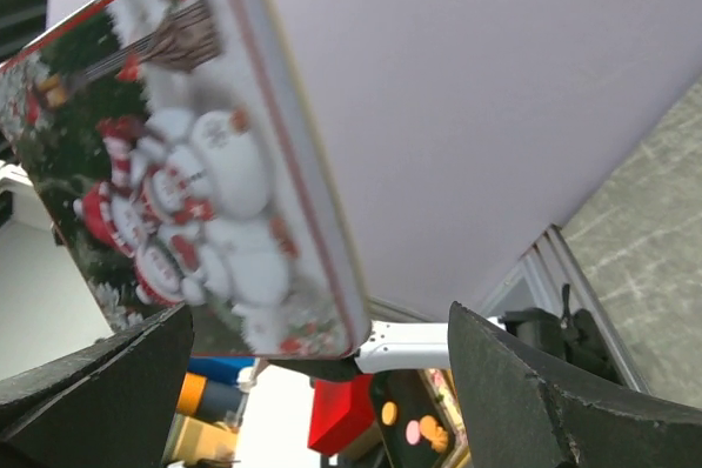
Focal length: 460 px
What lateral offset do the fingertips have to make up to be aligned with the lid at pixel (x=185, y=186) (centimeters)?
Probably 6 cm left.
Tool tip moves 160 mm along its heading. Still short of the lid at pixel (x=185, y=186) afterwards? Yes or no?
No.
